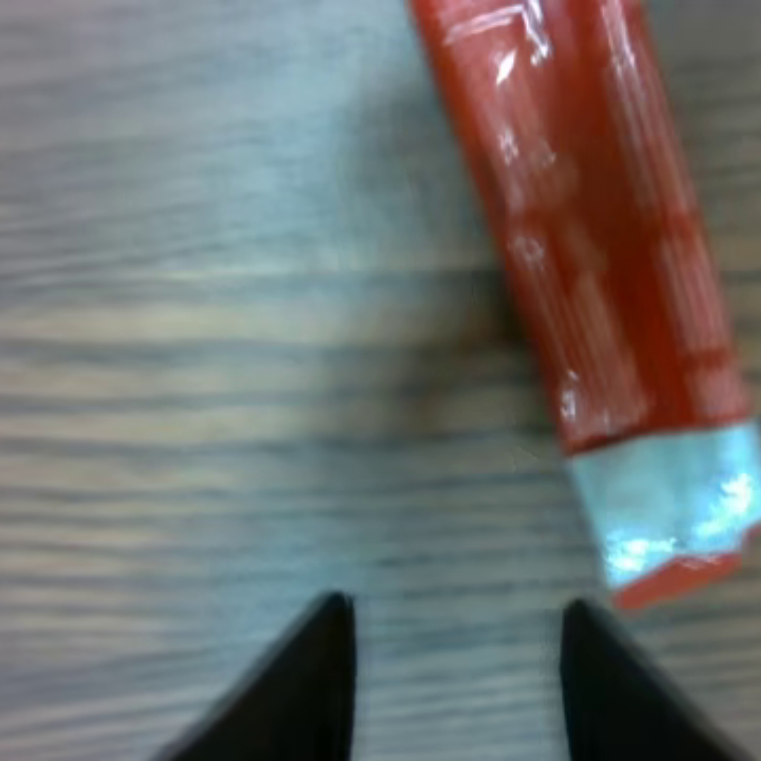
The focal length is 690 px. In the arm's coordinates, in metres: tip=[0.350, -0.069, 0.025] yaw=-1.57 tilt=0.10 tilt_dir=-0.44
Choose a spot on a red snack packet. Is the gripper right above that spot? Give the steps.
Red snack packet: pixel (544, 62)
Where the gripper would land: (457, 506)
Gap right in the picture ~ 0.012 m
Gap up in the picture ~ 0.075 m
Picture right, in the arm's axes = (cos(yaw), sin(yaw)) = (cos(-1.57), sin(-1.57)) = (0.001, -1.000)
Picture up, in the arm's axes = (-sin(yaw), cos(yaw)) = (1.000, 0.001)
Move = gap right * picture right + gap up * picture up = 0.012 * (0.001, -1.000) + 0.075 * (1.000, 0.001) = (0.075, -0.012) m
Goal = tip + move = (0.350, -0.069) + (0.075, -0.012) = (0.425, -0.081) m
Distance to move = sqrt(0.075**2 + (-0.012)**2) = 0.076 m
Lined up (within 0.02 m)? 0.076 >= 0.02, so no
